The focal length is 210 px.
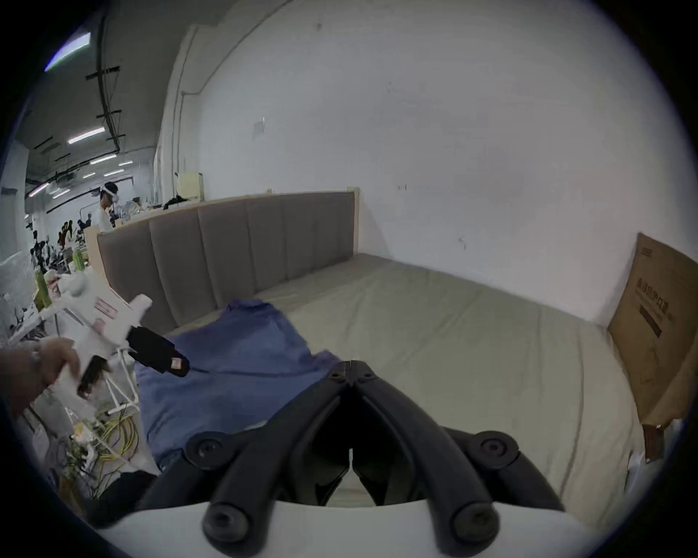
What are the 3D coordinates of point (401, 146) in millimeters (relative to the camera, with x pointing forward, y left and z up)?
(854, -259, 650)

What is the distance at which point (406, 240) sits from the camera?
1028 mm

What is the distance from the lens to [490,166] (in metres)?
0.648

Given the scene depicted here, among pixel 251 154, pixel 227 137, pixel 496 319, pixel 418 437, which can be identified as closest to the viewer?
pixel 418 437

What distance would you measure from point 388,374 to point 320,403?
389mm

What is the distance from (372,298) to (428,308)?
0.197 meters

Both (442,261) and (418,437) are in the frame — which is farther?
(442,261)

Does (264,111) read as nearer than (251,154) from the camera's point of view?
Yes

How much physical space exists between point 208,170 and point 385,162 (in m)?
3.044

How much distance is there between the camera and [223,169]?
6.901 ft

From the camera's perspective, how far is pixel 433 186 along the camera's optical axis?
2.769 feet

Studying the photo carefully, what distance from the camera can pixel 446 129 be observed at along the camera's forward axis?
0.696m

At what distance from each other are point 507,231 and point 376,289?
2.059ft

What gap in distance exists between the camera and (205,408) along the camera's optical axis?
293mm

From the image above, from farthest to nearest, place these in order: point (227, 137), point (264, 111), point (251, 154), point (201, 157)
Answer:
1. point (201, 157)
2. point (227, 137)
3. point (251, 154)
4. point (264, 111)

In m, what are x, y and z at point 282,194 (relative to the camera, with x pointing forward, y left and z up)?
(0.722, 0.254, 0.325)

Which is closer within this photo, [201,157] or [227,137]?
[227,137]

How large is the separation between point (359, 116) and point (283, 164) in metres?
0.745

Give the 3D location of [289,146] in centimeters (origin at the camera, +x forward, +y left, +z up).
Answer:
(128.9, 43.8, 99.0)

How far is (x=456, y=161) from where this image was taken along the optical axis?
73.2cm

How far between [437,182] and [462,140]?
0.776 ft

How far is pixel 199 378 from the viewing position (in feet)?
1.160

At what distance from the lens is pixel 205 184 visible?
267.3cm
